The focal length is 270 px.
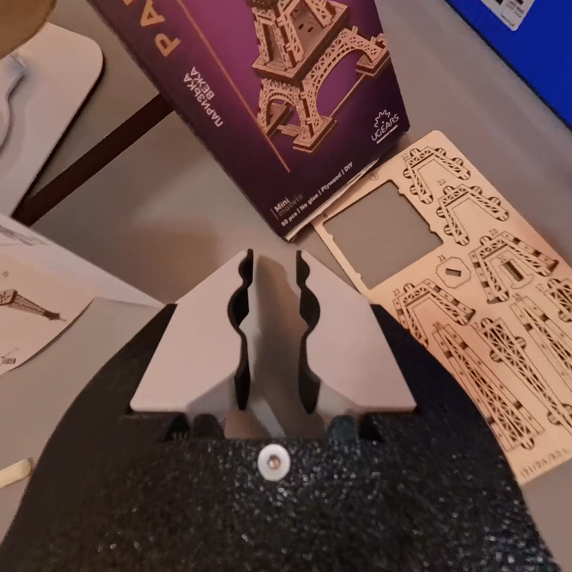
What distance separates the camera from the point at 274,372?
152 mm

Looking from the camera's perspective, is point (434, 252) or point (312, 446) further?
point (434, 252)

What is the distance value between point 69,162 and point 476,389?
0.30m

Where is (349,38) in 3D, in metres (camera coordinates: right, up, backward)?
(0.027, 0.107, -0.113)

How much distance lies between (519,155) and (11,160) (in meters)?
0.35

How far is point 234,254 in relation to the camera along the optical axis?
166 millimetres

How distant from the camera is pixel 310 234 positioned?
0.528 ft

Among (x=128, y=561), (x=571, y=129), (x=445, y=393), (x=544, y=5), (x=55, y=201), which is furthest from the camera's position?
(x=55, y=201)

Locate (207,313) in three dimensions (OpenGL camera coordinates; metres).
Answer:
(-0.027, -0.009, -0.090)

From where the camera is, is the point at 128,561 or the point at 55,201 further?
the point at 55,201

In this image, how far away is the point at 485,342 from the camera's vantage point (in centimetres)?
13.8

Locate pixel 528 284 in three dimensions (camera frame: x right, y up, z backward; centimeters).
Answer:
(12.1, 0.1, -13.9)

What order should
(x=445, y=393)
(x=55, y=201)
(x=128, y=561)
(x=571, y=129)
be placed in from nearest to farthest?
(x=128, y=561)
(x=445, y=393)
(x=571, y=129)
(x=55, y=201)

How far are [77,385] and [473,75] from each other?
0.31m

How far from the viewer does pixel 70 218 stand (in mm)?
187

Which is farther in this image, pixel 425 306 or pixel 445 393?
pixel 425 306

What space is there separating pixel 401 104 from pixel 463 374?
0.14 m

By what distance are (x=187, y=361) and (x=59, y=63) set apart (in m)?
0.29

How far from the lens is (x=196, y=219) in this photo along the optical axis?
6.81 inches

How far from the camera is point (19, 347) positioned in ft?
0.54

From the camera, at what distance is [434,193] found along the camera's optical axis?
0.15m

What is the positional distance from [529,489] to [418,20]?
26.8cm

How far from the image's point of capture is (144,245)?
6.92 inches
